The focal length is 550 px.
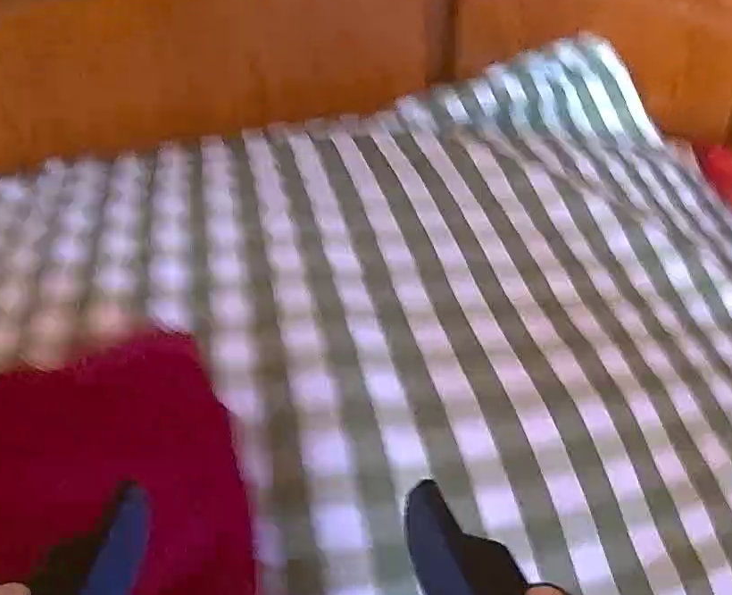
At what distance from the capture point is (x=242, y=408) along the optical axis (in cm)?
21.2

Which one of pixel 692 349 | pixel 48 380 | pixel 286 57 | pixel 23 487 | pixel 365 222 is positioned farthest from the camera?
pixel 286 57

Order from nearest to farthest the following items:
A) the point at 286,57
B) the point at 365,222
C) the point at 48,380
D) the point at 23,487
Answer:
1. the point at 23,487
2. the point at 48,380
3. the point at 365,222
4. the point at 286,57

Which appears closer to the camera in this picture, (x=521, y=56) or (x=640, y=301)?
(x=640, y=301)

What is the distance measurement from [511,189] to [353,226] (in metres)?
0.12

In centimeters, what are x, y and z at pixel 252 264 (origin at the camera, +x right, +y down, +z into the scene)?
(-5.8, -1.7, 27.9)

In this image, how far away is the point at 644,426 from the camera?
0.724 feet

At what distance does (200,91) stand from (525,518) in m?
0.38

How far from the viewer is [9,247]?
283mm

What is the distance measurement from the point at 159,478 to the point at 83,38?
1.130ft

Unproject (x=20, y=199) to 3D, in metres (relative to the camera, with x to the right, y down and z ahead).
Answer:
(-0.235, -0.075, 0.322)

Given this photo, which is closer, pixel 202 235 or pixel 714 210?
pixel 202 235

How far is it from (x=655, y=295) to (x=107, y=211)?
0.33 meters

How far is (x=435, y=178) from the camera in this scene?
1.167 feet

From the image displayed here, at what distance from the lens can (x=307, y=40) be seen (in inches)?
15.66

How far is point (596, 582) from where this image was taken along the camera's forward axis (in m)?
0.17

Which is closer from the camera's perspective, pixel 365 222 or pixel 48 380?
pixel 48 380

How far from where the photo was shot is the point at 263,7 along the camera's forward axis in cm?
37.1

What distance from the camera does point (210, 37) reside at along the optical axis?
0.38 meters

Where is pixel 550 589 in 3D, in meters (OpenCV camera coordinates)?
(0.032, 0.046, 0.076)

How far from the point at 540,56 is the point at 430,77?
0.10 meters

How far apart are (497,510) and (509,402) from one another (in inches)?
2.03

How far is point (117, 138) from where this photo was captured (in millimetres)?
405
